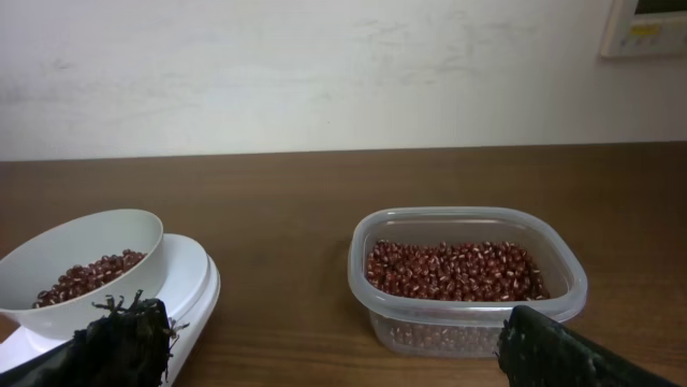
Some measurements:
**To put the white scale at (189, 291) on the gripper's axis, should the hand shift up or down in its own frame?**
Move down.

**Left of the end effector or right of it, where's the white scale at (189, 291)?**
From what I can see, left.

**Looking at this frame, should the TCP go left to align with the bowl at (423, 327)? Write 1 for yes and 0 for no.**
0

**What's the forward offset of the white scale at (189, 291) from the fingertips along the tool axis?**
Something like 6.3 in.

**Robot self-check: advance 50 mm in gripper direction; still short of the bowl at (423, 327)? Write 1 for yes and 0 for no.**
1

